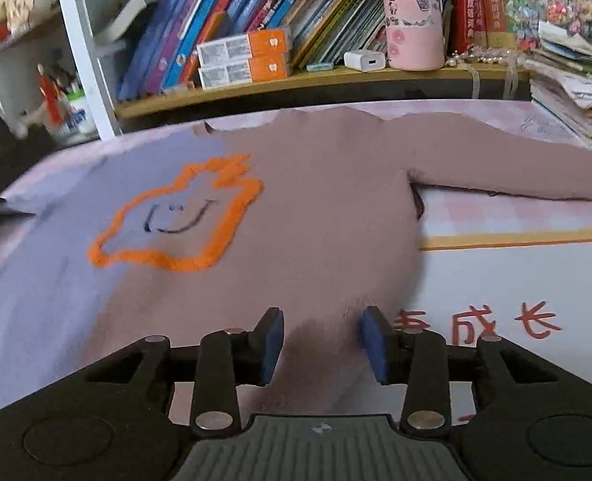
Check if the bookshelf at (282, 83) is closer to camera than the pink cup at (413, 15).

Nope

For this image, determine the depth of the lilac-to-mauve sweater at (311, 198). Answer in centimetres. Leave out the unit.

25.1

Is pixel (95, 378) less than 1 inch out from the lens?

Nope

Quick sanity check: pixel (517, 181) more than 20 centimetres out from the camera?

Yep

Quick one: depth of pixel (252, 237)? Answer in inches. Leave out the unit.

9.1

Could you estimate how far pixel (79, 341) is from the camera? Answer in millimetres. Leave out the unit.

179

